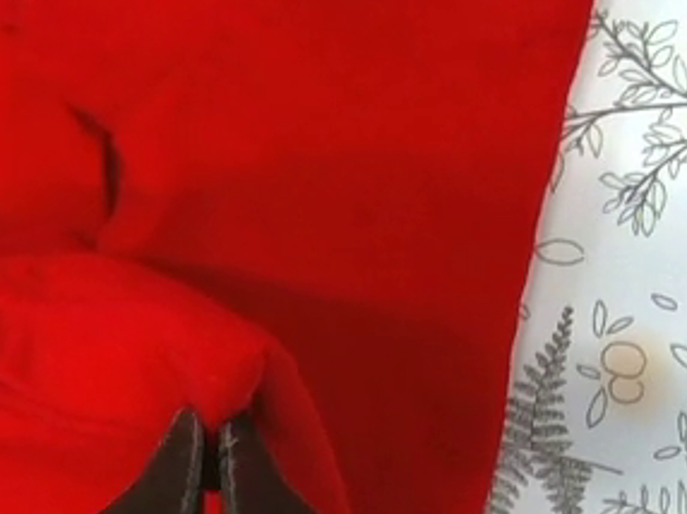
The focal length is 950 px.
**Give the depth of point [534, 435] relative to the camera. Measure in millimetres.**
217

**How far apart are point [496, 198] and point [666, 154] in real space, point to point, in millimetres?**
36

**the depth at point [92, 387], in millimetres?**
158

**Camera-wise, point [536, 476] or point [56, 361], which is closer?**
point [56, 361]

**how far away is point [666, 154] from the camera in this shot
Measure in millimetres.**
208

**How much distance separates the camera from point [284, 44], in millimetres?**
217

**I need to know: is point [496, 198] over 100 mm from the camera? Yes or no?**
yes

